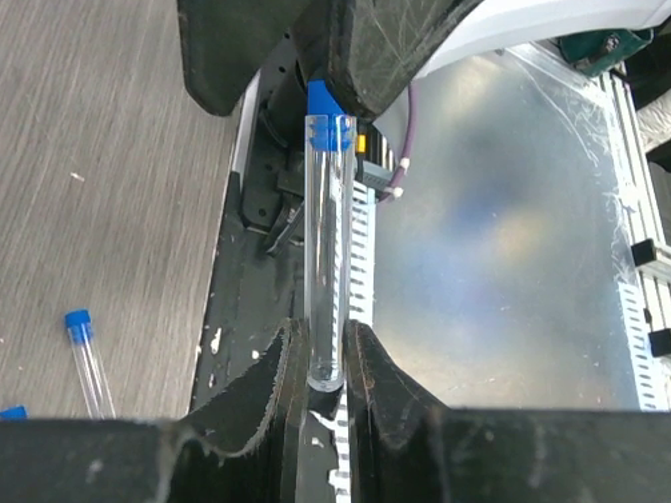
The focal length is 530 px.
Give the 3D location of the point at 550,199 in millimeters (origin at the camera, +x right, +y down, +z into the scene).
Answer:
(244, -59, 595)

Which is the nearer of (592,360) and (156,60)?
(156,60)

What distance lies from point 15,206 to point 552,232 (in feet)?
1.652

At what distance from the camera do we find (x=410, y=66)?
0.345 feet

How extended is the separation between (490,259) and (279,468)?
459mm

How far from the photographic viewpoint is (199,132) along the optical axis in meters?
0.393

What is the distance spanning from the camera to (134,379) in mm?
306

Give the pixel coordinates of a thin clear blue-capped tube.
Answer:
(326, 263)

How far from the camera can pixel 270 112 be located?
0.403 m

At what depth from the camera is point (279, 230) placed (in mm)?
383

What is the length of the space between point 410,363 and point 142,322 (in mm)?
205

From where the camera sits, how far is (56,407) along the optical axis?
0.281m

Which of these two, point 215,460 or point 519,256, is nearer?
point 215,460

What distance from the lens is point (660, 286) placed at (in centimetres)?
65.3

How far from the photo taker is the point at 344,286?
142 millimetres

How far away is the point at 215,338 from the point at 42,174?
0.148m

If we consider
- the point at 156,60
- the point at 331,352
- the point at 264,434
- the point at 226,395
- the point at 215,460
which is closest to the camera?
the point at 215,460

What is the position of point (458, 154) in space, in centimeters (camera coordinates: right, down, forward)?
(12.6, -10.0, 54.0)
